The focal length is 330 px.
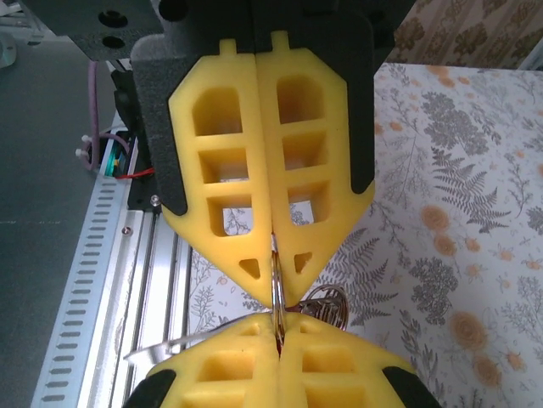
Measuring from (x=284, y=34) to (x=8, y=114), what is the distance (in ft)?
1.869

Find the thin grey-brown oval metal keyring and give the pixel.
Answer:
(274, 281)

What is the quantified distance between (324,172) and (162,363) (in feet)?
0.179

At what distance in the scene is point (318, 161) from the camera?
8.7 cm

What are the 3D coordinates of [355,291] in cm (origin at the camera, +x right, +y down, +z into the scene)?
(9.5, 10.1, 38.2)

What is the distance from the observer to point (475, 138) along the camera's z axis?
54.8 centimetres

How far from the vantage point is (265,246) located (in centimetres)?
8.2

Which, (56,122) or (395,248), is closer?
(395,248)

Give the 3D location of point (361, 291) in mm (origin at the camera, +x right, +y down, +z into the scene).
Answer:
(102, 102, 382)

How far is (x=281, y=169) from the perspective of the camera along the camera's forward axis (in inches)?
3.07

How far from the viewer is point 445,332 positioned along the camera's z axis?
36.5 centimetres

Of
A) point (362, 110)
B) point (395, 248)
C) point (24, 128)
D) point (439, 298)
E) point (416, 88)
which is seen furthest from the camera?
point (416, 88)

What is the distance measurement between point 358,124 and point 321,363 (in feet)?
0.178

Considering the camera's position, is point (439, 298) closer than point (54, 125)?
Yes

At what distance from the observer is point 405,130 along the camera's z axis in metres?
0.543

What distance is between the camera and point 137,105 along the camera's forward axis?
0.345 metres

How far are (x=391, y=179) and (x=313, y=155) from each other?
1.393ft

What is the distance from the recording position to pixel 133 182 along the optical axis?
1.400 ft
